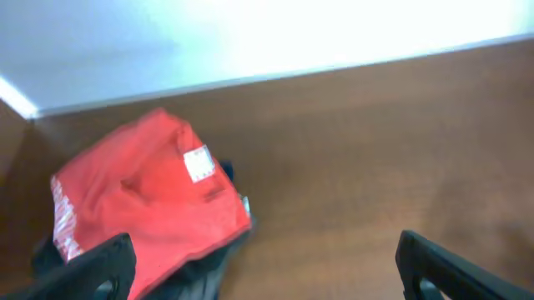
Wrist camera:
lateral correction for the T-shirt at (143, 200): left
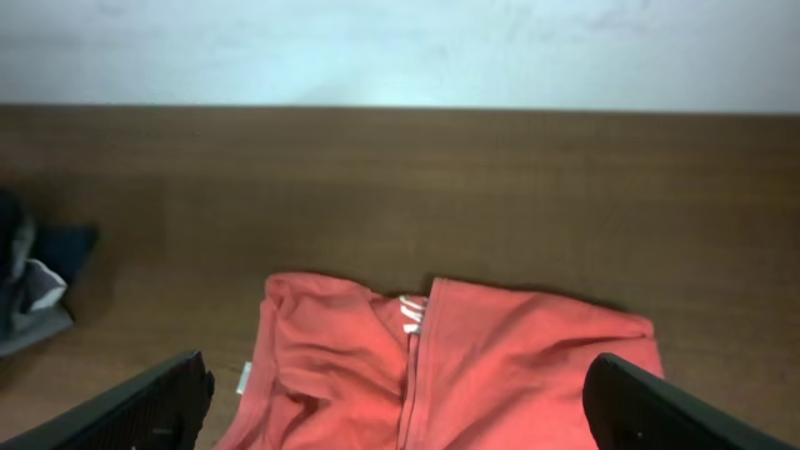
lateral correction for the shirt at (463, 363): right
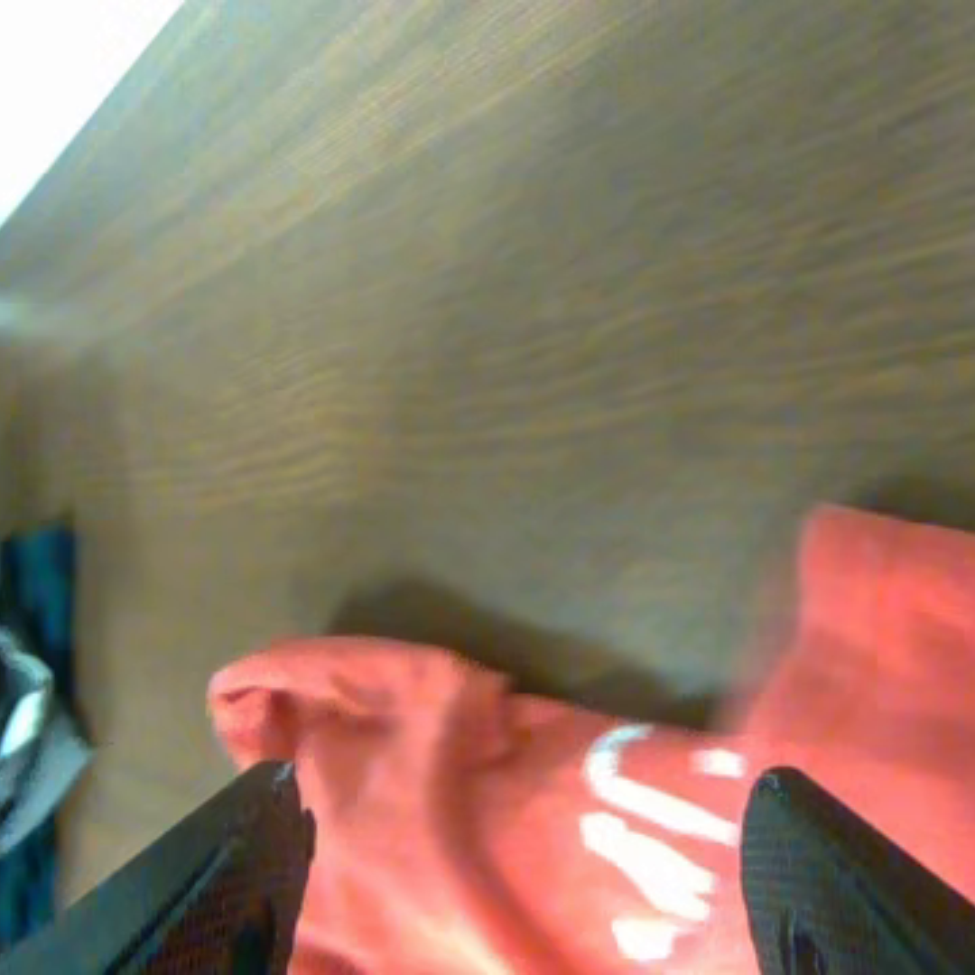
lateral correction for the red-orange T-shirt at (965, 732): right
